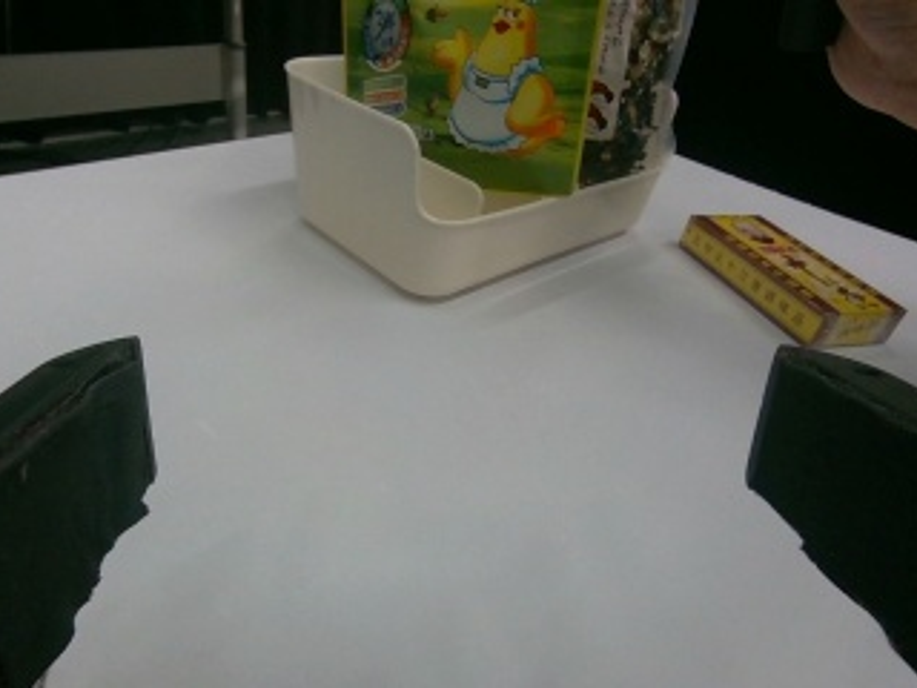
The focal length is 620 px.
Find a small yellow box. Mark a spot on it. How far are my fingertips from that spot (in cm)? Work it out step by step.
Where the fingertips would meet: at (445, 386), depth: about 11.4 cm
Small yellow box: at (786, 276), depth: about 35.8 cm
Ahead = object depth - fingertip depth = 35.8 - 11.4 = 24.4 cm
Right of the fingertips: about 21.8 cm
Down from the fingertips: about -4.7 cm
Distance = sqrt(ahead^2 + right^2 + down^2) = sqrt(24.4^2 + 21.8^2 + (-4.7)^2) = 33.1 cm
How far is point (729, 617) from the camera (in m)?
0.20
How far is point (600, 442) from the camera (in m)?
0.26
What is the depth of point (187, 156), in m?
0.46
